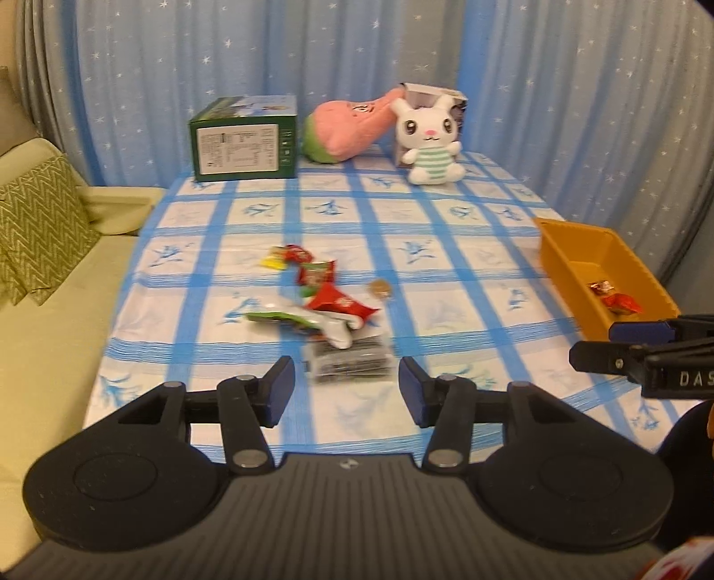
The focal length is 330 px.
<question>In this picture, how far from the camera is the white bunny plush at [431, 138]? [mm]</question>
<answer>586 mm</answer>
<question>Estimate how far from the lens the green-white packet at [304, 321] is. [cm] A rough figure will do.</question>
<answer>32 cm</answer>
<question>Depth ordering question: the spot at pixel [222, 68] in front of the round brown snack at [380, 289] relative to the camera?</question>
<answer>no</answer>
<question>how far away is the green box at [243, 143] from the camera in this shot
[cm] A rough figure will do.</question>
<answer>55 cm</answer>
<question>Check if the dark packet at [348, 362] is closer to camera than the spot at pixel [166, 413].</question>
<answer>no</answer>
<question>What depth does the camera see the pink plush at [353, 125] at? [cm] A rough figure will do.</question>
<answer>63 cm</answer>
